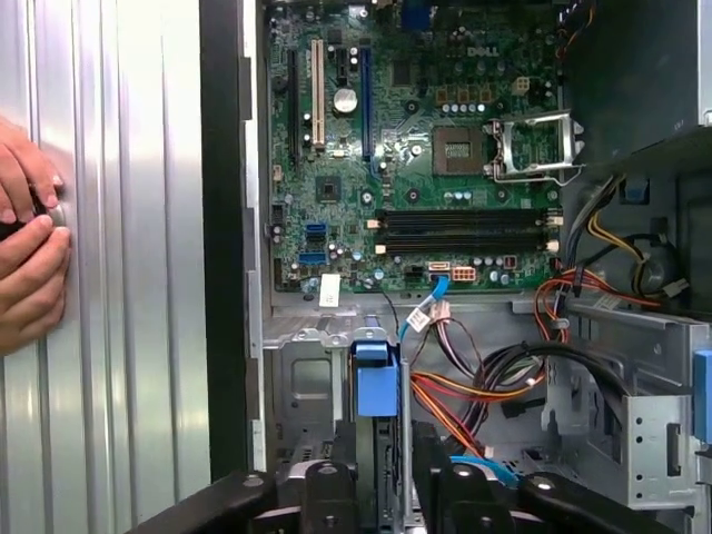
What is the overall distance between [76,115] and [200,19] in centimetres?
24.5

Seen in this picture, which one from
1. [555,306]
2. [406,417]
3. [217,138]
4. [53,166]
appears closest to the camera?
[217,138]

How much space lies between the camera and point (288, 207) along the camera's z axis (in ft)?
1.212

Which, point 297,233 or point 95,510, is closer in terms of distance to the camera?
point 297,233

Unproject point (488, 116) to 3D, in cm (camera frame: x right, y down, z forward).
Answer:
(11.2, -13.2, 36.8)

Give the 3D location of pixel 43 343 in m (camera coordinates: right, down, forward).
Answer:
(-0.281, 0.063, 0.392)

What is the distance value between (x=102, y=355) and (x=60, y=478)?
119mm

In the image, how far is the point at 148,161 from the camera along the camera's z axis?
389 millimetres

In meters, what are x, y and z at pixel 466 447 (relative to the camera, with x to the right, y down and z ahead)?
(0.079, 0.126, 0.315)

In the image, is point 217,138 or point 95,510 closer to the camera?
point 217,138

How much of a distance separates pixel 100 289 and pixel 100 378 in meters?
0.080

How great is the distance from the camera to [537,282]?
37.1cm

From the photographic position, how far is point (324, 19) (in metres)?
0.367

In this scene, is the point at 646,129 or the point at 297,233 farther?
the point at 297,233

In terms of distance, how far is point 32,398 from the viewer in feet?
1.284

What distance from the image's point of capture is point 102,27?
0.385 m

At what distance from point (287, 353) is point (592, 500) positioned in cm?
30.8

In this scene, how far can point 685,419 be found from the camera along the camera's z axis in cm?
22.8

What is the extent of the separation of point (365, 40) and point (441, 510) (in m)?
0.365

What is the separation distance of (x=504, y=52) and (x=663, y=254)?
0.724 feet

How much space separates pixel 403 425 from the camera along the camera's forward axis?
238 mm

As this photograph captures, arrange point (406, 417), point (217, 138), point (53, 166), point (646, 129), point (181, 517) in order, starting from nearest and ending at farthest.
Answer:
point (181, 517) → point (217, 138) → point (406, 417) → point (646, 129) → point (53, 166)

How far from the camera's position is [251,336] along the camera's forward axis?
0.730ft
